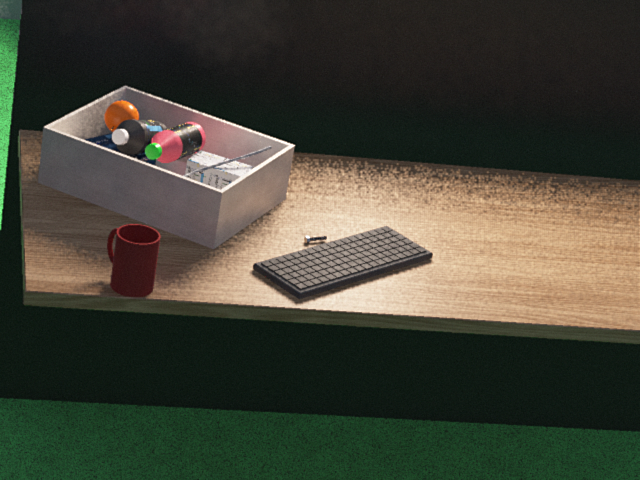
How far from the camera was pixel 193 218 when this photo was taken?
140.16 inches

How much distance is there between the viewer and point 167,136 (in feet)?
11.93

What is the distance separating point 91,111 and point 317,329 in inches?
36.88

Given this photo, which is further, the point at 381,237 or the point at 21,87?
the point at 21,87

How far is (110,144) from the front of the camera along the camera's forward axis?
3747 mm

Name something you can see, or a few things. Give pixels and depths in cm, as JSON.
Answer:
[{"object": "bottle", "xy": [136, 135], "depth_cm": 367.8}]

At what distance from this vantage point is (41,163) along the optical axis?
3.68m

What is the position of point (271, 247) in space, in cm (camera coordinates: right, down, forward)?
(-9.3, 1.4, 360.9)

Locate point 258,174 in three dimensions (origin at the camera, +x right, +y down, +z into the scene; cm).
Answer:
(-11.9, -12.7, 364.0)

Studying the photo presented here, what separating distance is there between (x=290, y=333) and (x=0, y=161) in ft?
4.83

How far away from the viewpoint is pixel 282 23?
13.384 feet

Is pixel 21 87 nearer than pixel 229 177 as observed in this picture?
No

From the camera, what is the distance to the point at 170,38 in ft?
13.31

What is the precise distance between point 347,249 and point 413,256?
0.13 meters

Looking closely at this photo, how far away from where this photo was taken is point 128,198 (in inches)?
142.21

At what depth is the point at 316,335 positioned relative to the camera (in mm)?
4462

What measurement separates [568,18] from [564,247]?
62.4 centimetres

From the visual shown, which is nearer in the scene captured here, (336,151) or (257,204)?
(257,204)
